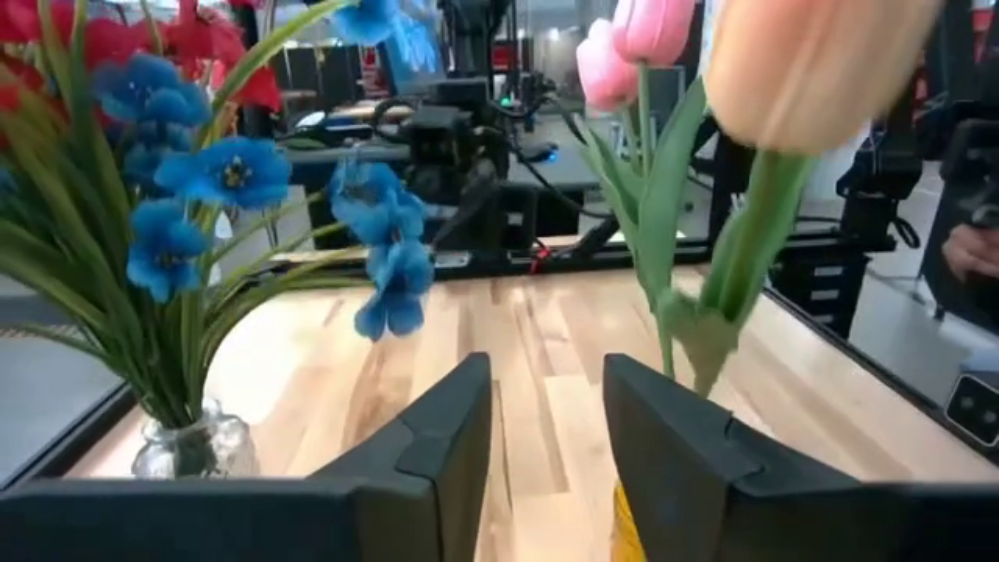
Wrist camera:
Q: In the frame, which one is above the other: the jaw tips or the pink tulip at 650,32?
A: the pink tulip at 650,32
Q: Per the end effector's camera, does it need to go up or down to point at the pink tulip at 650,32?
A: up
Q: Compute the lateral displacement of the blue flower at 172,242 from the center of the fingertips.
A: 12.1cm to the left
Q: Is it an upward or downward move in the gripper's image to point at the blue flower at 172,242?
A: up
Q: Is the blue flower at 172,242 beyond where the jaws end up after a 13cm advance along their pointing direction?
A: no
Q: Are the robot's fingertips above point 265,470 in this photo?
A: yes
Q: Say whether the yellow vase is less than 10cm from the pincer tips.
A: no
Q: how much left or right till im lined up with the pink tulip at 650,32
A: 5.2cm to the right
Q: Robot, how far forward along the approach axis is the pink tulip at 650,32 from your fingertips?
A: 14.5cm
